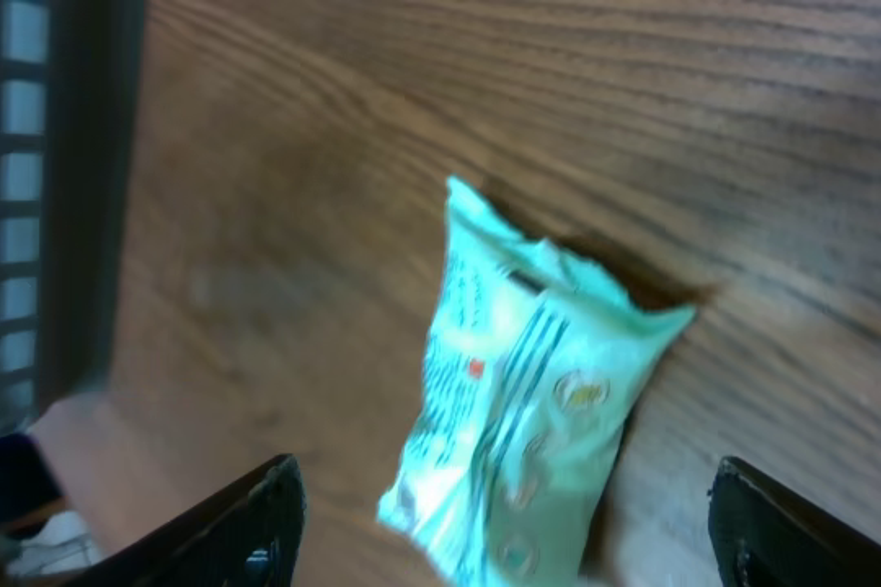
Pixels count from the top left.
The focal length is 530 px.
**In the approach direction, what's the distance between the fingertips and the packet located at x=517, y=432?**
Looks like 4.2 centimetres.

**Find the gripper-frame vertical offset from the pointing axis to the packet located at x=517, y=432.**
It's 2.3 centimetres down.

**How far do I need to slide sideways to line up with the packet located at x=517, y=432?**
0.4 centimetres right, more or less.

